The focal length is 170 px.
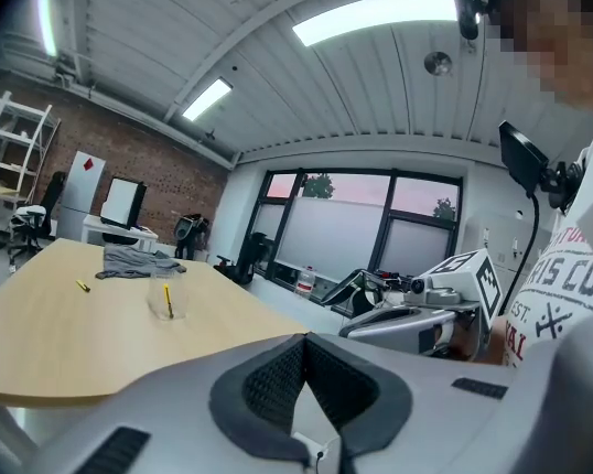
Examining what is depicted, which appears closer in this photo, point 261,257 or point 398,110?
point 398,110

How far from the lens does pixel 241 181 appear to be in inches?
149.83

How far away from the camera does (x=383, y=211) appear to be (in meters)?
2.17

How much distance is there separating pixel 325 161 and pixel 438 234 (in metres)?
2.05

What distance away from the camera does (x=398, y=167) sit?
213.9 centimetres

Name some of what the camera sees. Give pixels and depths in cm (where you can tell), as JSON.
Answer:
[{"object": "knife", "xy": [82, 287]}, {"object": "box", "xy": [168, 299], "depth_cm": 41.5}]

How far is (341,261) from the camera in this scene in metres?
2.39

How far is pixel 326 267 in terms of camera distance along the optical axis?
249.9 cm

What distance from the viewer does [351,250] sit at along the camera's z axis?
2.35m

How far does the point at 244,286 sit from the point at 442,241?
10.567 ft

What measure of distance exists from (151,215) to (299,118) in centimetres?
339.7

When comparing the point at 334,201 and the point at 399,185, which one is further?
the point at 334,201

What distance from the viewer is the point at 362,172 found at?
8.331ft

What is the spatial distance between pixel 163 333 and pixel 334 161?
2935 mm

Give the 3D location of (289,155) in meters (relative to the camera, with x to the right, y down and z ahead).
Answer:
(-0.140, -1.521, 2.999)

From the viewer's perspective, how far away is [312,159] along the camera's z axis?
2793 mm

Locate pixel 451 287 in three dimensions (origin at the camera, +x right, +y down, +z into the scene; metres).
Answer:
(0.160, 0.048, 0.127)
